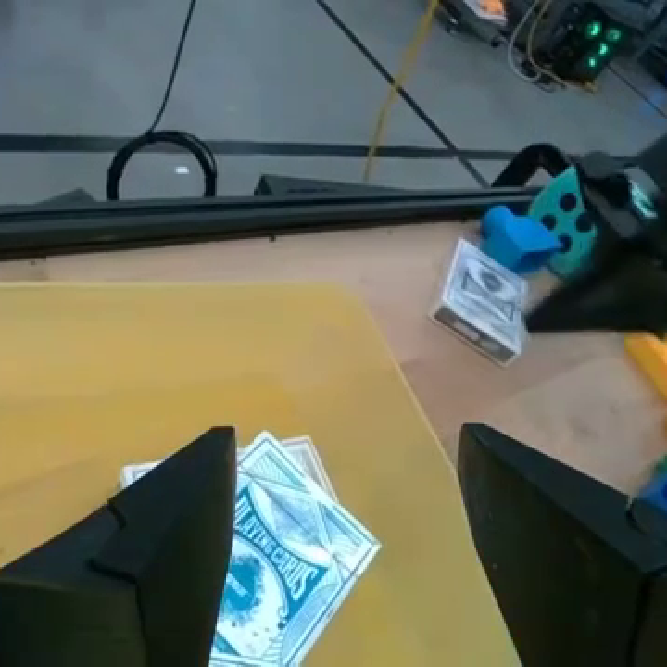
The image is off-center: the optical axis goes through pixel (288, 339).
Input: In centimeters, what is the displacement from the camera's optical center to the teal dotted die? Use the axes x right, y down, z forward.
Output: 23.9, -12.0, 52.9
